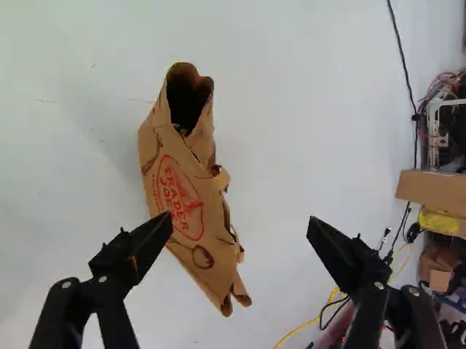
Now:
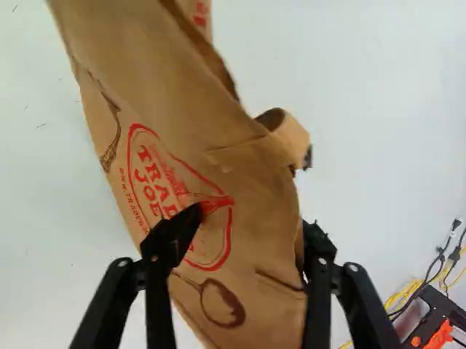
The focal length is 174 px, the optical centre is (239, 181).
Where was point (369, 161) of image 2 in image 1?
[317, 180]
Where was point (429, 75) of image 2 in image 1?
[360, 124]
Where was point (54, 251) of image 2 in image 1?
[93, 229]
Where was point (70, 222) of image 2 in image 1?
[109, 209]
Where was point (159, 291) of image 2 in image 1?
on the gripper
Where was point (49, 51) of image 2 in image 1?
[115, 96]
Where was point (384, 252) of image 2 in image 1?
hidden
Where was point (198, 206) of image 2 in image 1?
moved
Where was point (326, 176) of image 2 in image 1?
[286, 188]
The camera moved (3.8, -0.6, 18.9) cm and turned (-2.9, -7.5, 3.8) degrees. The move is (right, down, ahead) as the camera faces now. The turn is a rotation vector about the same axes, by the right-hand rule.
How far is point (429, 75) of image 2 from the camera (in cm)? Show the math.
Same point in image 1: (360, 124)
Lens distortion: too large to triangulate
Depth ≈ 56.9 cm
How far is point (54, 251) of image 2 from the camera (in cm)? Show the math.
Same point in image 1: (93, 229)
Lens distortion: too large to triangulate
Depth ≈ 32.4 cm
